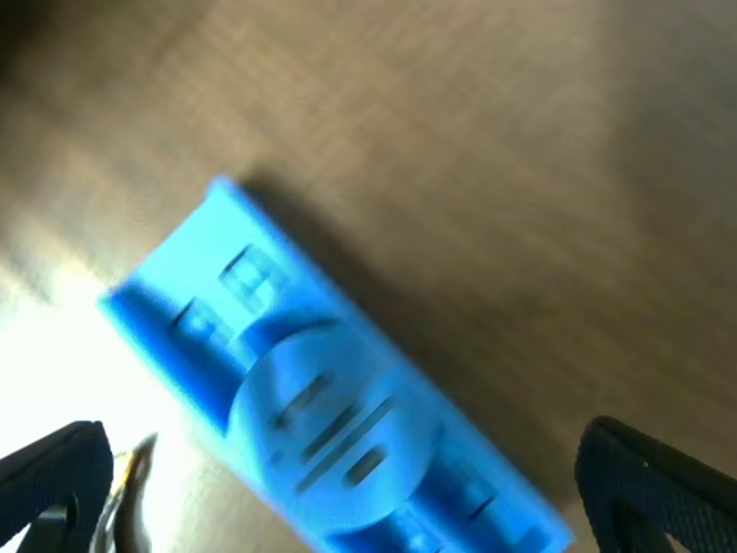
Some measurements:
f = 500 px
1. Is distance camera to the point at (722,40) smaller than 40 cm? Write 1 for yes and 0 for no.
1
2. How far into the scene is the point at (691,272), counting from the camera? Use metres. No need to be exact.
0.17 m
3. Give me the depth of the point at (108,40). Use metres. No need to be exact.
0.15 m
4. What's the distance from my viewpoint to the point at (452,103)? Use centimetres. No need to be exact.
16 cm
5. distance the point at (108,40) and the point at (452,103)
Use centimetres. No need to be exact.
11 cm
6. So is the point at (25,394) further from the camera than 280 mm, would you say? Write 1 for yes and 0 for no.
0
